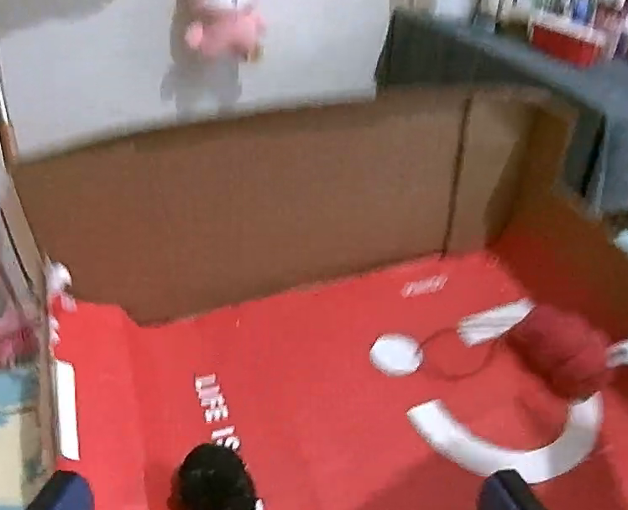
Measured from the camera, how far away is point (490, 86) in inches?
35.83

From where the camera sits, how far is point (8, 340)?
1.146 meters

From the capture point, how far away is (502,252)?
404mm

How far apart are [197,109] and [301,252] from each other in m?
0.915

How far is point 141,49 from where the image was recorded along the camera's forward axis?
101.9cm

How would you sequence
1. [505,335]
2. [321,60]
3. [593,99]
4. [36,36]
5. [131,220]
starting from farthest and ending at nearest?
1. [321,60]
2. [36,36]
3. [593,99]
4. [505,335]
5. [131,220]

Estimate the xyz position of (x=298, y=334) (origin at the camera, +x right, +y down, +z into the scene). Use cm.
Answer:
(-1.0, 5.1, 32.8)

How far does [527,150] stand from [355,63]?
3.127 ft

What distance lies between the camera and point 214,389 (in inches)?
11.45

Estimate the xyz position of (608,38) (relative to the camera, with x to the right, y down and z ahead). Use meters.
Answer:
(0.692, -0.538, 1.001)

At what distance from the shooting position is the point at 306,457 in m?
0.255

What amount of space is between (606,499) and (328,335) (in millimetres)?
202

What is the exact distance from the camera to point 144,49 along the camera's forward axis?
1022 millimetres

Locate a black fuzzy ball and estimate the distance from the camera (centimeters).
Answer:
[212, 487], 20.8 centimeters

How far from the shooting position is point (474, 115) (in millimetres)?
330

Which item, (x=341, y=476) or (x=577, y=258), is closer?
(x=341, y=476)

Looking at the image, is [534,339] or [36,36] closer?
[534,339]

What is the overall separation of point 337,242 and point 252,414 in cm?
13.3
